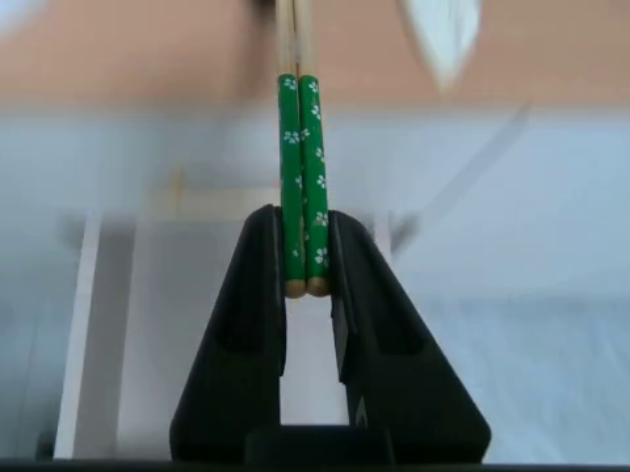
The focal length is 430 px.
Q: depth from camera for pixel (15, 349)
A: 0.864 metres
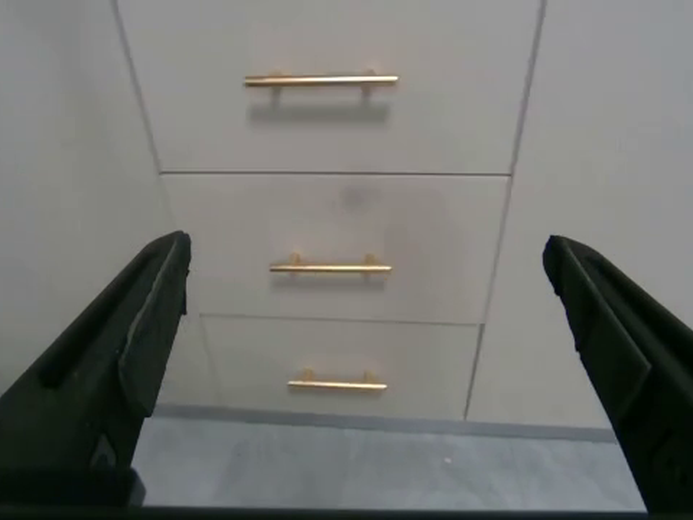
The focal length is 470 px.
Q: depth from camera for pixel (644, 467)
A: 0.091 metres
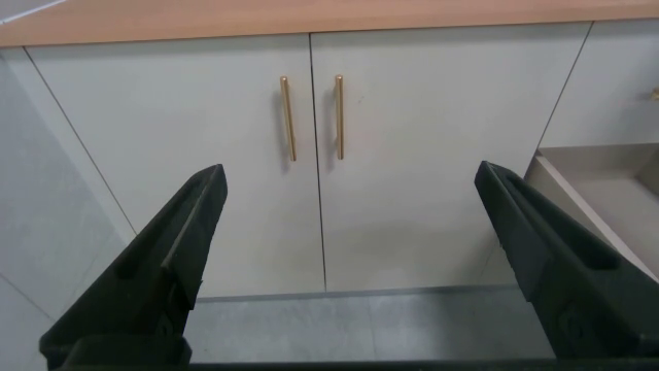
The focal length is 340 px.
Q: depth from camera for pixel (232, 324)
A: 0.939 metres
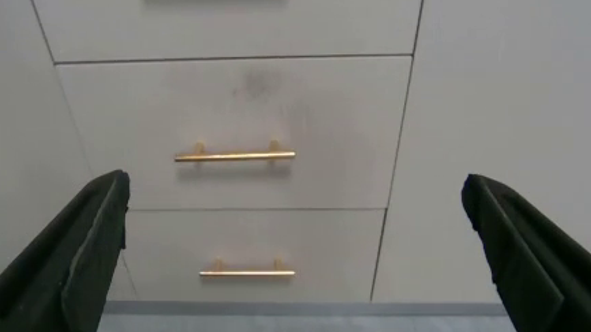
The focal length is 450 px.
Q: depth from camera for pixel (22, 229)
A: 0.668 metres
